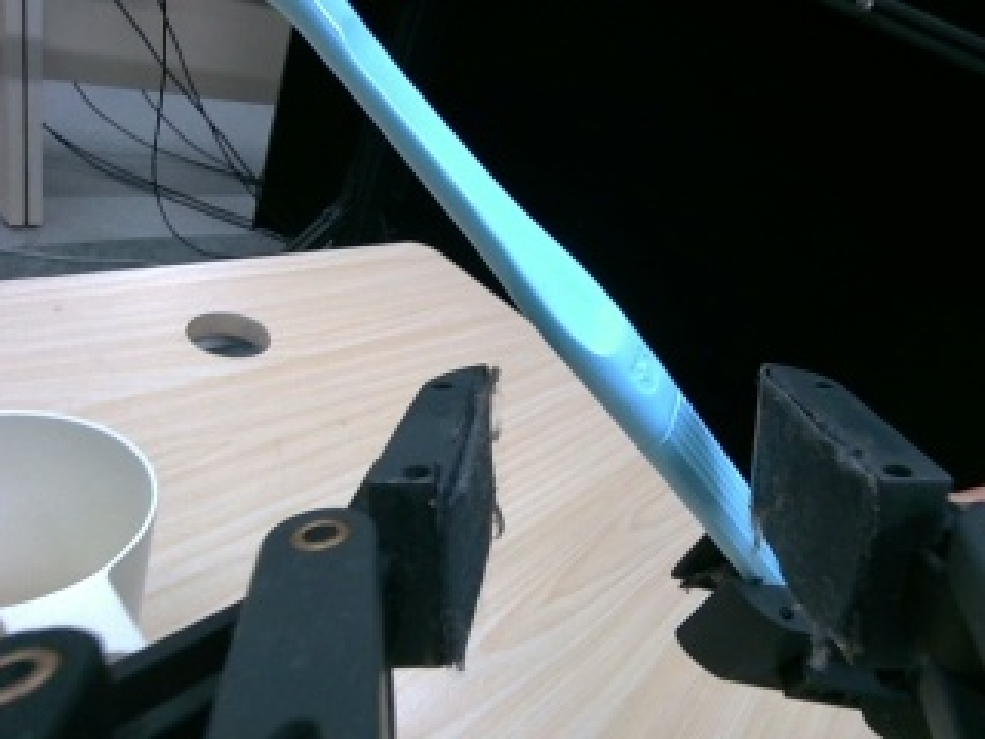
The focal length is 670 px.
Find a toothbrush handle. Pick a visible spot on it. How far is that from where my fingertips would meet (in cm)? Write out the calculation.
Where the fingertips would meet: at (629, 414), depth ≈ 11.4 cm
Toothbrush handle: at (598, 331), depth ≈ 9.3 cm
Forward = object depth - fingertip depth = 9.3 - 11.4 = -2.1 cm
Right of the fingertips ≈ -0.6 cm
Down from the fingertips ≈ -1.3 cm
Straight-line distance = √(forward² + right² + down²) = √((-2.1)² + (-0.6)² + (-1.3)²) = 2.5 cm
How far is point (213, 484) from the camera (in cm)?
33.2
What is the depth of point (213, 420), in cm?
36.7
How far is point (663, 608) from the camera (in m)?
0.387
